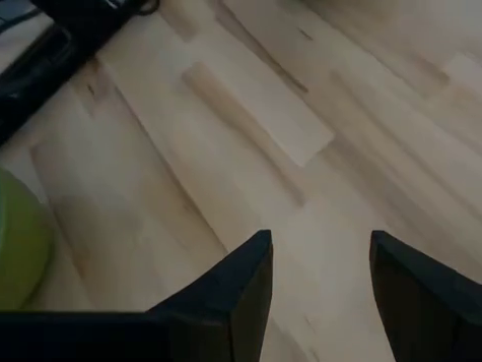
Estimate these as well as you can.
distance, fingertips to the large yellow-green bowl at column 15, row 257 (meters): 0.31
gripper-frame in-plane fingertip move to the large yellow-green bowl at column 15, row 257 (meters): 0.25 to the left / 0.10 down
